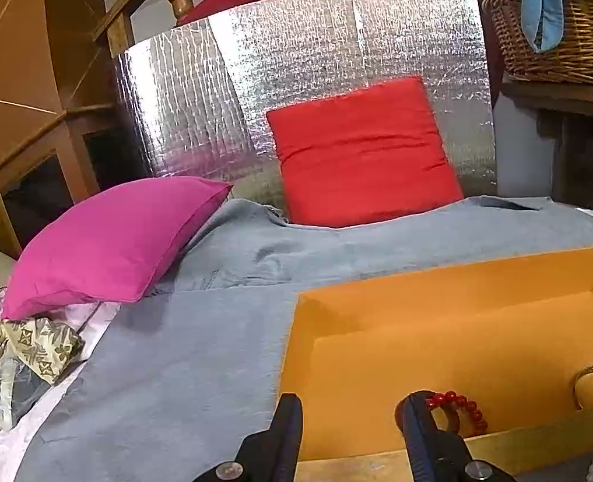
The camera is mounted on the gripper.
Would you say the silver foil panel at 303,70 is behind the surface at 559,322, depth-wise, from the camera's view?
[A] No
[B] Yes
[B] Yes

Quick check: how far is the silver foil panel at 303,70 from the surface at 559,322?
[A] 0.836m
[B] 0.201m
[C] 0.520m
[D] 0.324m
[A] 0.836m

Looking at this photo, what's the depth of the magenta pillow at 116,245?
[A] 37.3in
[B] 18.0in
[B] 18.0in

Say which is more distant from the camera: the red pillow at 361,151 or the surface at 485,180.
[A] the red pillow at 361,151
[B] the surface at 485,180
[B] the surface at 485,180

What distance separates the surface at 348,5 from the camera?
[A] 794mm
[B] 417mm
[A] 794mm

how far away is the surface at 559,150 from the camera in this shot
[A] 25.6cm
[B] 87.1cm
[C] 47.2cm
[B] 87.1cm

